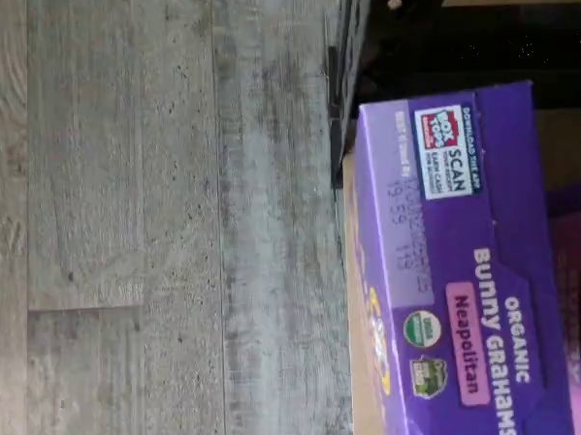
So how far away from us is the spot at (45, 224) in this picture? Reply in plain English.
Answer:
From the lens, the spot at (45, 224) is about 439 mm away.
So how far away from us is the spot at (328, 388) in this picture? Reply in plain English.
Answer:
From the lens, the spot at (328, 388) is about 418 mm away.
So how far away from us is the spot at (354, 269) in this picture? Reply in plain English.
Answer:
From the lens, the spot at (354, 269) is about 340 mm away.
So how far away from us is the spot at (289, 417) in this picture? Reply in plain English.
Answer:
From the lens, the spot at (289, 417) is about 416 mm away.
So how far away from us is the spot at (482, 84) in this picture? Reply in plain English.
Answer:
From the lens, the spot at (482, 84) is about 309 mm away.
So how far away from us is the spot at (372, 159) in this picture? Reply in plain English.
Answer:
From the lens, the spot at (372, 159) is about 161 mm away.
